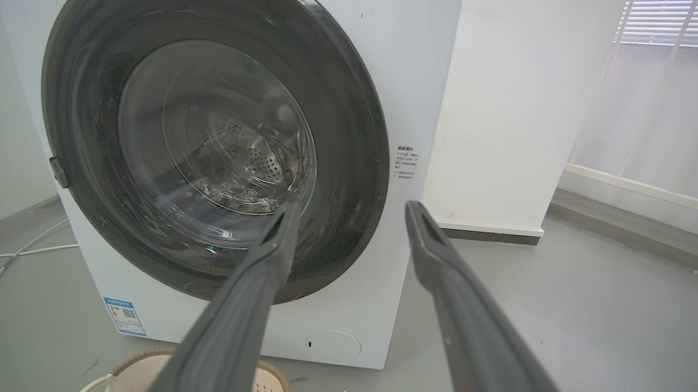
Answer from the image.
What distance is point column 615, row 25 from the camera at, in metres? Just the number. 0.71
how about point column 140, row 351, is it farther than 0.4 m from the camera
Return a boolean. True
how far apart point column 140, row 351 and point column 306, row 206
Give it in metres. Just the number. 0.57
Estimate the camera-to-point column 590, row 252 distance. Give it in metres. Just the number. 1.02
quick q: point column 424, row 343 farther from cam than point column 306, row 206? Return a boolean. True
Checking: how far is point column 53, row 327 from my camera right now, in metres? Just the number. 0.64
